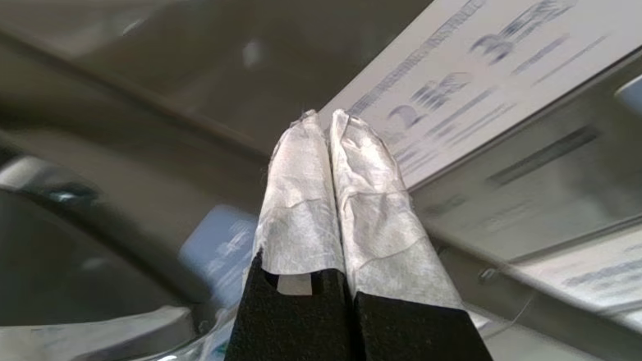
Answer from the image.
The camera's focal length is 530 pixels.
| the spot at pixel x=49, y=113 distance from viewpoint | 346mm. |
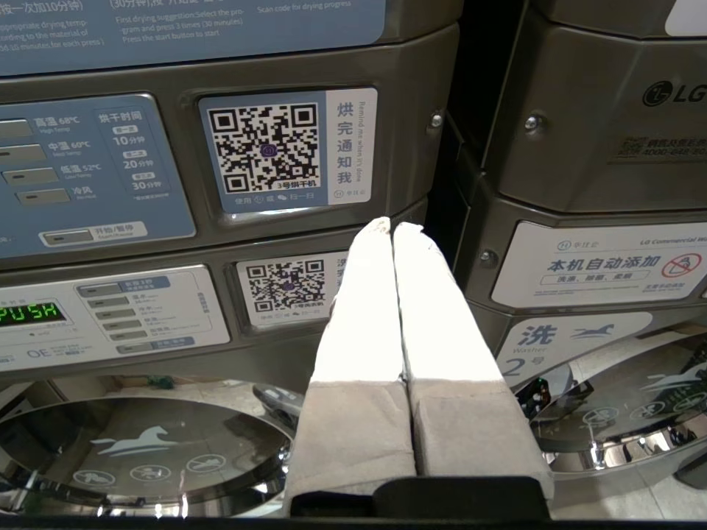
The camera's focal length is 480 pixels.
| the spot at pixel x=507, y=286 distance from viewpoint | 443mm. |
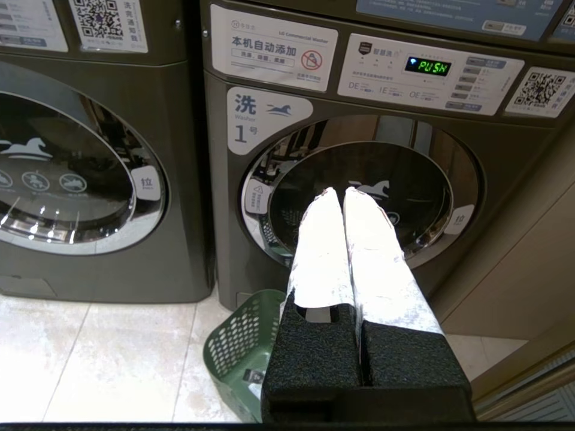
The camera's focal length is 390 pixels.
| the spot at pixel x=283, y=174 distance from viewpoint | 807mm. |
